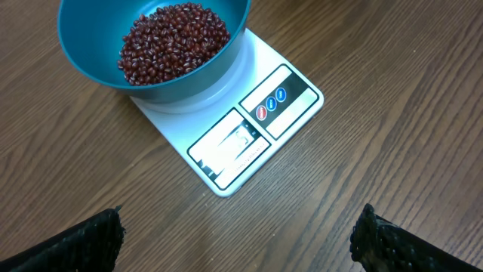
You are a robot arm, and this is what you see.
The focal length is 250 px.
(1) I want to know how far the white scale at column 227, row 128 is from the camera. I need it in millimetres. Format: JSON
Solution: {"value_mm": 252}
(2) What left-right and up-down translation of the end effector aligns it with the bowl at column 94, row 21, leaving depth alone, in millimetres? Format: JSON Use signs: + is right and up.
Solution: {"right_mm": -145, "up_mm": 69}
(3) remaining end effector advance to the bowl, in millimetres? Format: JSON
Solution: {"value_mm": 192}
